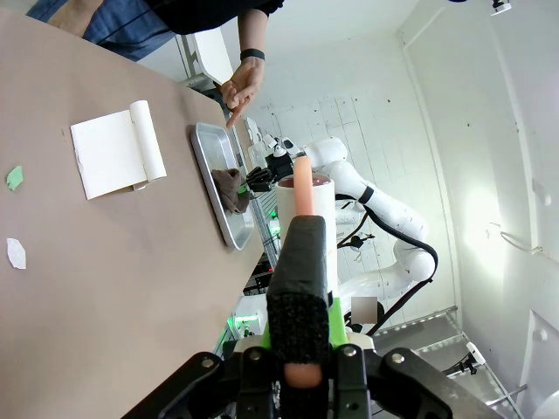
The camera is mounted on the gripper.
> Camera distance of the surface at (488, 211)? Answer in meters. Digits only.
2.61
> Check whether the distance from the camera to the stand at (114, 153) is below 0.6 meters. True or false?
True
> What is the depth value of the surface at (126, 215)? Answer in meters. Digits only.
0.44
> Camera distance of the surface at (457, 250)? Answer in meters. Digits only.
3.61
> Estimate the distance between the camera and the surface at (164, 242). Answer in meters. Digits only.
0.53
